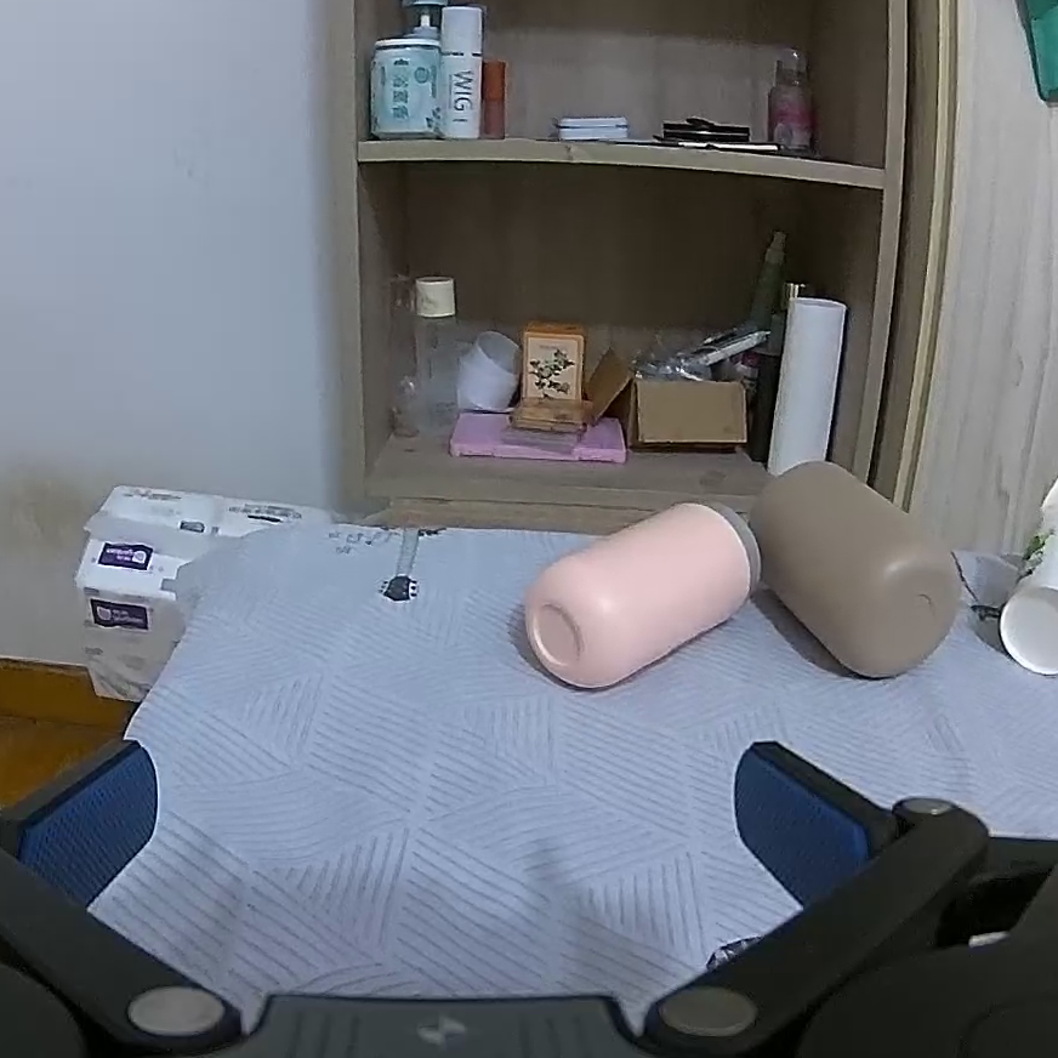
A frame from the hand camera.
Listing them left to right as the camera sees them, which should I name first, the pink cup at pixel (638,593) or the taupe cup at pixel (854,564)?
=> the pink cup
Suppose a caption reads 'the pink cup at pixel (638,593) appears on the right side of the taupe cup at pixel (854,564)'. Is the caption in error?
=> yes
